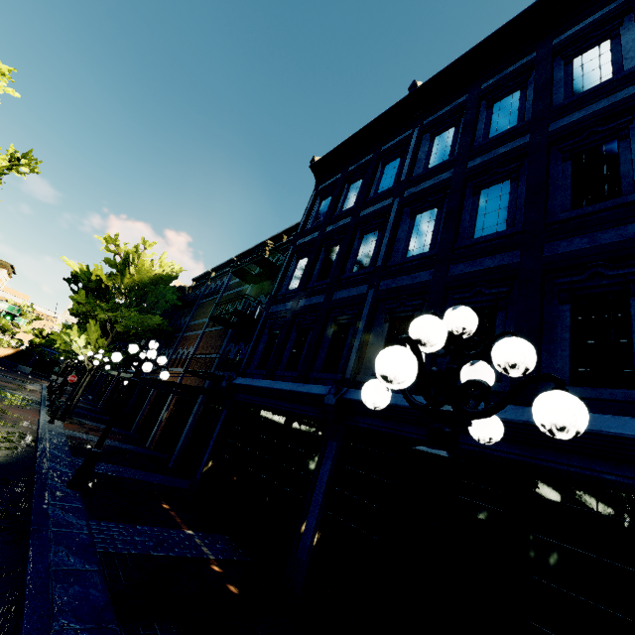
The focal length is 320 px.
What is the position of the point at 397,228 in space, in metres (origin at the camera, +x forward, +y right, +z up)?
(8.45, 2.12, 2.36)

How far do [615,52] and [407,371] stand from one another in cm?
877

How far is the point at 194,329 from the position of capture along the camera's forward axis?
20.4 metres

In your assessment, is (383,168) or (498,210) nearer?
(498,210)

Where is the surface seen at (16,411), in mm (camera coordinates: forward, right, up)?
(14609, -13856, -4314)

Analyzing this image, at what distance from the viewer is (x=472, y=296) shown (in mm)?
5773

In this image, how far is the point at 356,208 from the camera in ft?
33.7

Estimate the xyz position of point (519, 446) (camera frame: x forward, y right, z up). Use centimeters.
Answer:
(409, 260, -167)

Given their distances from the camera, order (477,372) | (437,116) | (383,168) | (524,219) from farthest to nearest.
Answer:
(383,168) > (437,116) > (524,219) > (477,372)

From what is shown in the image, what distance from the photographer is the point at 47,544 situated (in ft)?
15.3

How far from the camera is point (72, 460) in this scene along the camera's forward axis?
30.5 ft

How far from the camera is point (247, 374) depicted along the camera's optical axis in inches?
418

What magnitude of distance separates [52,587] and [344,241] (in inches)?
360

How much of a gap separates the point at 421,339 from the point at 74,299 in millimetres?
20278

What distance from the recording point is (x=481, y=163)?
23.3 feet

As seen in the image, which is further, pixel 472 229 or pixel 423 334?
pixel 472 229

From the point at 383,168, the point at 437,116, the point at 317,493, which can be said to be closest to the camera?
the point at 317,493

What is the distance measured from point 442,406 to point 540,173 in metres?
5.98

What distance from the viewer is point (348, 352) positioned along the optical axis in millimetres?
7273

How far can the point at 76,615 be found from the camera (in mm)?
3510

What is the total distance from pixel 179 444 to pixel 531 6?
18.0 meters

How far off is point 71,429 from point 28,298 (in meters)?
51.4

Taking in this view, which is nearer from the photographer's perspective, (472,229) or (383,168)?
(472,229)
